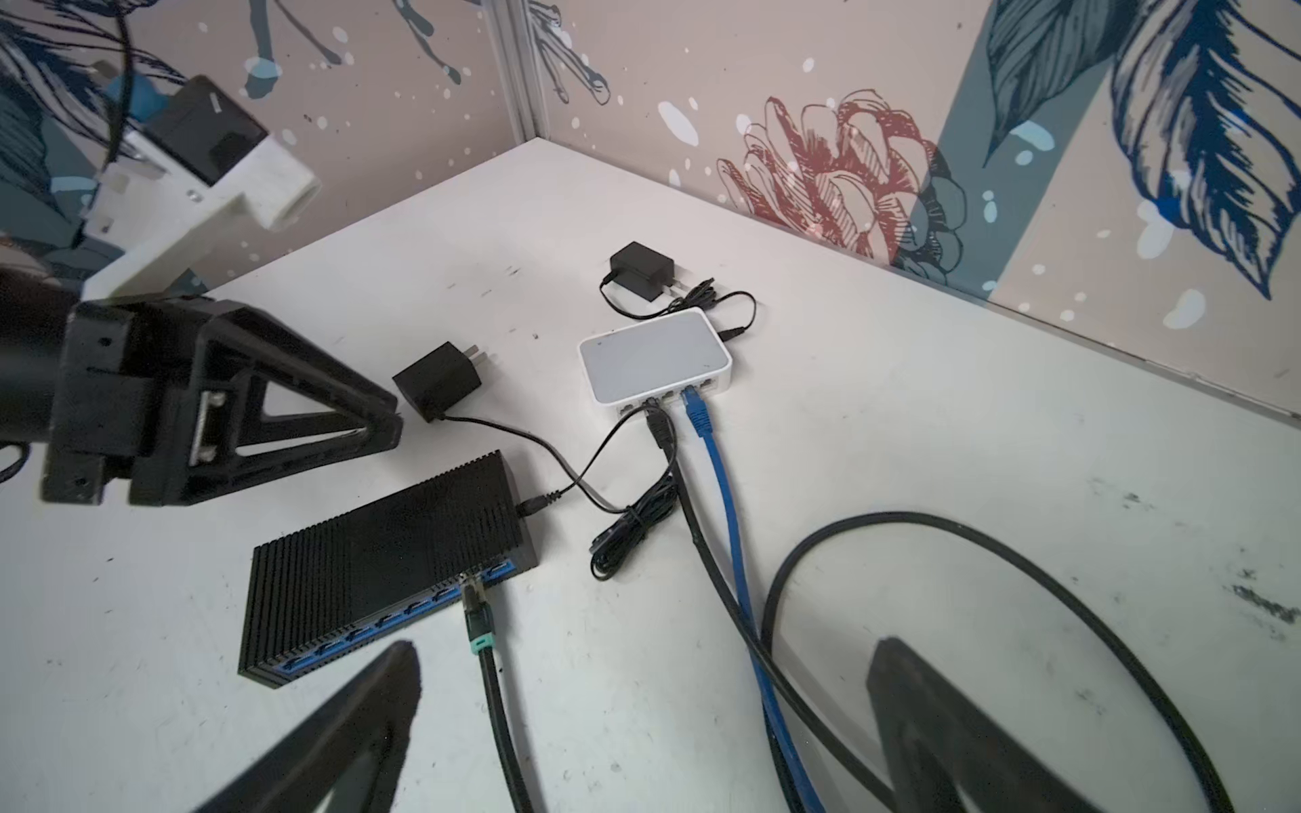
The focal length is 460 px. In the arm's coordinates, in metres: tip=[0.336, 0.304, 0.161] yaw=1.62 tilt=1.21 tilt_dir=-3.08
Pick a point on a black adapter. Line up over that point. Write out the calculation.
Black adapter: at (639, 266)
Spot straight below the gripper: (657, 759)
Error right in the picture: about -0.008 m
Error up in the picture: about 0.323 m
Picture right, in the arm's axes = (cos(yaw), sin(yaw)) = (cos(1.62), sin(1.62)) = (-0.049, 0.999)
Picture up, in the arm's axes = (-sin(yaw), cos(yaw)) = (-0.999, -0.049)
Move = error right * picture right + error up * picture up = -0.008 * (-0.049, 0.999) + 0.323 * (-0.999, -0.049) = (-0.322, -0.024) m
New position = tip + move = (0.336, 0.304) + (-0.322, -0.024) = (0.014, 0.280) m
Distance to move = sqrt((-0.322)^2 + (-0.024)^2) = 0.323 m
Already lined up (within 0.02 m)? 0.323 >= 0.02, so no
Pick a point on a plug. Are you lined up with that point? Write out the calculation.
Plug: at (440, 379)
Spot straight below the gripper: (657, 759)
Error right in the picture: about -0.151 m
Error up in the picture: about 0.207 m
Picture right, in the arm's axes = (cos(yaw), sin(yaw)) = (cos(1.62), sin(1.62)) = (-0.049, 0.999)
Picture up, in the arm's axes = (-sin(yaw), cos(yaw)) = (-0.999, -0.049)
Move = error right * picture right + error up * picture up = -0.151 * (-0.049, 0.999) + 0.207 * (-0.999, -0.049) = (-0.199, -0.161) m
New position = tip + move = (0.336, 0.304) + (-0.199, -0.161) = (0.137, 0.143) m
Distance to move = sqrt((-0.199)^2 + (-0.161)^2) = 0.256 m
Lined up (within 0.02 m)? 0.256 >= 0.02, so no
